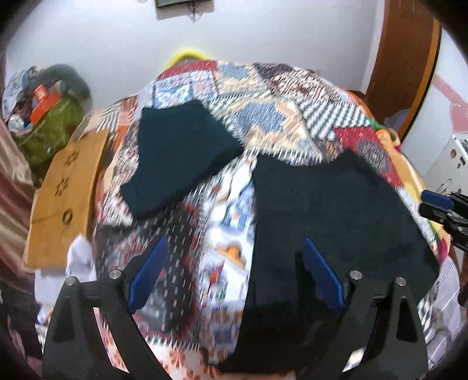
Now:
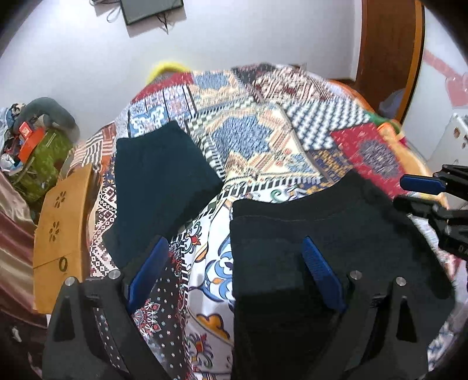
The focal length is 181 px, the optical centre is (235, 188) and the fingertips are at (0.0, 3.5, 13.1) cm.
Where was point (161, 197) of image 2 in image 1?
[185, 157]
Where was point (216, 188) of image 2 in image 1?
[237, 152]
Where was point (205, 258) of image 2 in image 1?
[225, 202]
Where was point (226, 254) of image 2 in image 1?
[245, 197]
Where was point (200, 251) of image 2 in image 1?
[221, 196]
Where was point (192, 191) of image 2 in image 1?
[215, 154]
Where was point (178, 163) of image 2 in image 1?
[202, 132]
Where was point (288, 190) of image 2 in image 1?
[296, 161]
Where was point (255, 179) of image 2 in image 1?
[271, 148]
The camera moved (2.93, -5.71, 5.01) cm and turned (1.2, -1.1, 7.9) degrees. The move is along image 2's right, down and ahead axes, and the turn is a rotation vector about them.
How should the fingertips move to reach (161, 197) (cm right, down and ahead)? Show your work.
Same point in image 1: (185, 157)
Lens distortion: too large to triangulate
Depth by eye ≈ 29.6 cm
Right of the camera ≈ -12.8 cm
Down from the camera ≈ 1.6 cm
From the fingertips = (right, down, depth) − fingertips = (-12.8, 1.6, 29.6) − (0.0, 3.5, 13.1) = (-12.8, -1.9, 16.5) cm
If I closed now, would that point be between the fingertips? no
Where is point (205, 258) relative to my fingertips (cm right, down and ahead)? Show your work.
Same point in image 1: (225, 202)
Lens distortion: too large to triangulate
Depth by eye ≈ 19.3 cm
Right of the camera ≈ -3.4 cm
Down from the camera ≈ 8.0 cm
From the fingertips = (right, down, depth) − fingertips = (-3.4, 8.0, 19.3) − (0.0, 3.5, 13.1) = (-3.4, 4.5, 6.2) cm
If I closed now, would that point be between the fingertips? no
